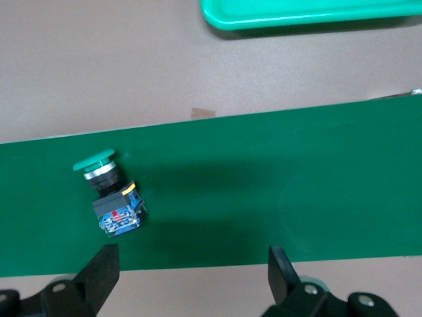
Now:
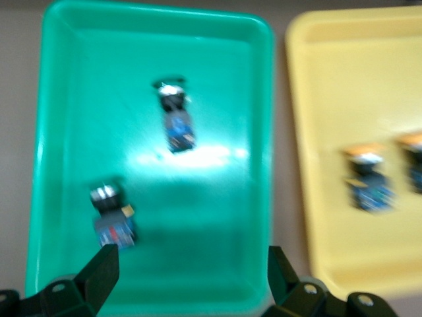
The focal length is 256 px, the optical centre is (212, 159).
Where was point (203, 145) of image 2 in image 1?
out of view
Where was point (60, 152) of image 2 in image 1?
out of view
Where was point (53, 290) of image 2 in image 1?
on the gripper
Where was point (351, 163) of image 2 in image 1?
out of view
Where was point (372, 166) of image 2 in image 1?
out of view
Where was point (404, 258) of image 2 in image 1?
out of view
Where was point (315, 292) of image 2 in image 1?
on the gripper
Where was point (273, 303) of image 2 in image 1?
on the gripper
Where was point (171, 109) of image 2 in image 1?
out of view
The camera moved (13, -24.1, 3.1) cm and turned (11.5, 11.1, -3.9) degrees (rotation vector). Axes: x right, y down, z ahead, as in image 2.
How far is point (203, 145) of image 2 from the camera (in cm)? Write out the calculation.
Match in image 1: out of view, so can't triangulate
Estimated depth ≈ 30.4 cm
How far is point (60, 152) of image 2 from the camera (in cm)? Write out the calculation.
Match in image 1: out of view, so can't triangulate
Estimated depth ≈ 28.1 cm
